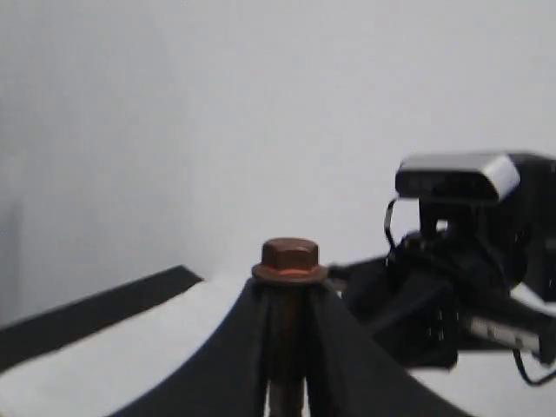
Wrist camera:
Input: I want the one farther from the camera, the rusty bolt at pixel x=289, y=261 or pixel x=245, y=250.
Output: Pixel x=245, y=250
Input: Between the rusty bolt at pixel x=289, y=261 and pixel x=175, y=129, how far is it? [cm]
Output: ~72.9cm
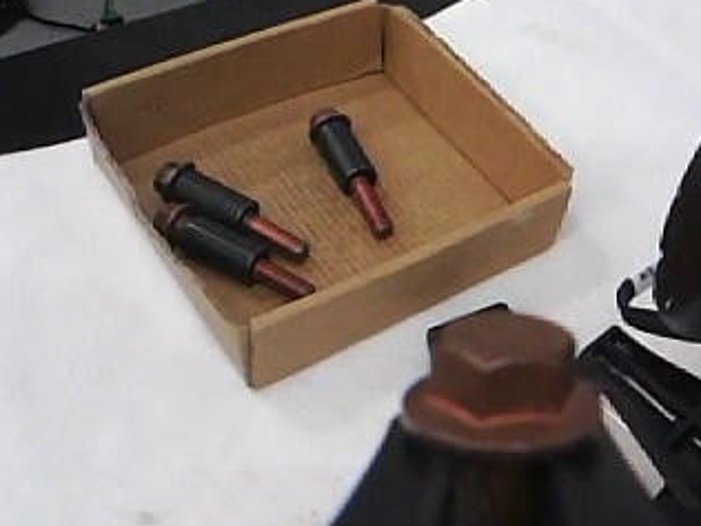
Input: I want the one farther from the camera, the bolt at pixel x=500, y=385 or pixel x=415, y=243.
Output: Pixel x=415, y=243
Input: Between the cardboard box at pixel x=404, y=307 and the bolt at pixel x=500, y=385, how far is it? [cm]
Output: ~34.4cm
